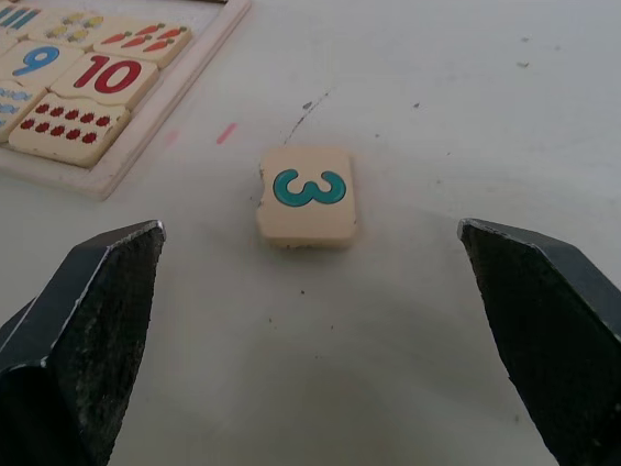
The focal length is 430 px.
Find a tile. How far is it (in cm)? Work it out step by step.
Location: (307, 207)
Endpoints: (263, 197), (353, 197)
Apparent size = 353 - 263 = 90 px
True size ≈ 2.6 cm
Distance from the camera = focal length · true size / apparent size = 430 · 2.6 / 90 = 12.4 cm
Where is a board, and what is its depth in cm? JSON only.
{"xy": [21, 22], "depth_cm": 19.9}
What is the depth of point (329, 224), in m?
0.12
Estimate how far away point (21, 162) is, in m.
0.15
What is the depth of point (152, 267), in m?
0.10
